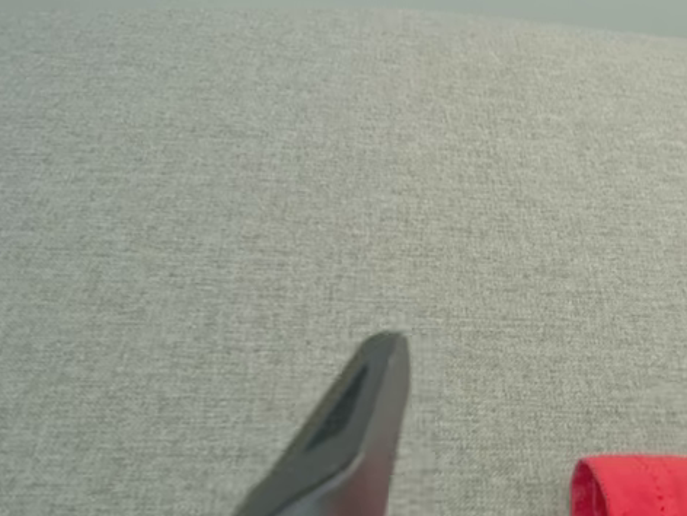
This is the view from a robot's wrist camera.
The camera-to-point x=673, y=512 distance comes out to thirteen centimetres.
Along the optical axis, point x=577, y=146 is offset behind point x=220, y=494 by ten centimetres.
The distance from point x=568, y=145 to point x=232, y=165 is twelve centimetres.
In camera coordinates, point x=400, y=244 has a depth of twenty-three centimetres.
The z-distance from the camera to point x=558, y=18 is sixty-five centimetres.
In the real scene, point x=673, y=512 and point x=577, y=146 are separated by seventeen centimetres, point to point.
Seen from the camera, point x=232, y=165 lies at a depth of twenty-six centimetres.
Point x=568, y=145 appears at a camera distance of twenty-seven centimetres.
